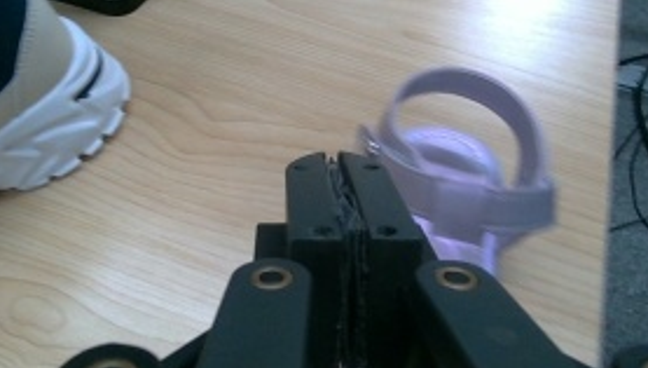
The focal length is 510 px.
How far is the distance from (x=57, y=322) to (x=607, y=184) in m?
0.245

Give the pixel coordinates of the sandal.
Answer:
[459, 167]

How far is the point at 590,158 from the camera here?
0.251 m

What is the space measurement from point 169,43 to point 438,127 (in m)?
0.165

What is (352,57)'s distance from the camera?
0.293 metres

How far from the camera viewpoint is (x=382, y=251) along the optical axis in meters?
0.079

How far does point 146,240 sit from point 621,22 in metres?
1.472

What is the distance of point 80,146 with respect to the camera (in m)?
0.233

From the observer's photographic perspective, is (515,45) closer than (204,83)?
No

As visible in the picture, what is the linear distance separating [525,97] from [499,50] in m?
0.039

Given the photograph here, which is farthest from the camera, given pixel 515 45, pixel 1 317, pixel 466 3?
pixel 466 3

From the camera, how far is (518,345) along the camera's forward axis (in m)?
0.060

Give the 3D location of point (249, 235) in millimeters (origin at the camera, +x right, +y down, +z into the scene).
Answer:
(-33, 22, 219)

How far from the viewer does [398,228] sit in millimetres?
82

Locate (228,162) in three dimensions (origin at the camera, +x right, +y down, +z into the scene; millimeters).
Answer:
(-47, -10, 244)

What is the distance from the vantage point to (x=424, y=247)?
0.083 meters

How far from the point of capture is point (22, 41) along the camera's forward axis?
7.67 inches

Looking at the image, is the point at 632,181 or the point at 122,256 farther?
the point at 632,181
